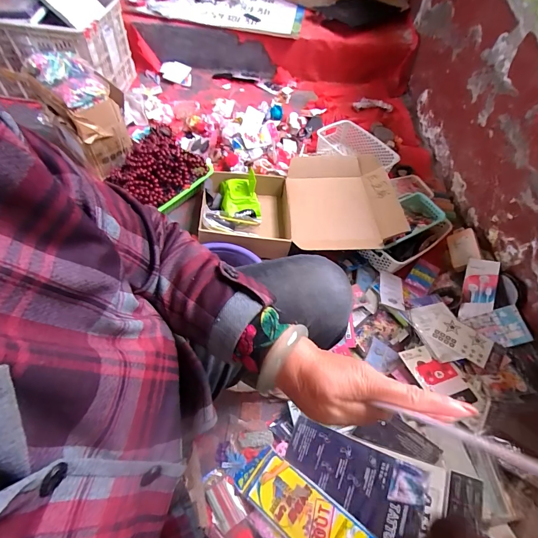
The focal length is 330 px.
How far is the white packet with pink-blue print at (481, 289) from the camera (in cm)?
91.1
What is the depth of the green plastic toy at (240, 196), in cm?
106.0
